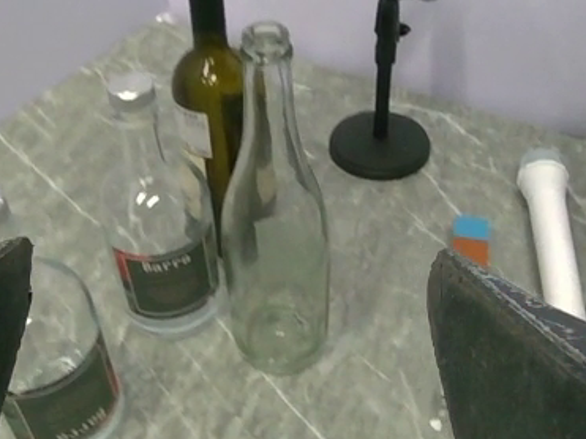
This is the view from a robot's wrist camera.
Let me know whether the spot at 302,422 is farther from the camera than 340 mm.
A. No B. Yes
B
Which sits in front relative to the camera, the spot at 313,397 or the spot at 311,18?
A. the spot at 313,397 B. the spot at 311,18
A
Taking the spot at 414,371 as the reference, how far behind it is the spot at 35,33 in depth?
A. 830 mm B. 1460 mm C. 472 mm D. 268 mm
D
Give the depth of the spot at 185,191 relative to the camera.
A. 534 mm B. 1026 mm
A
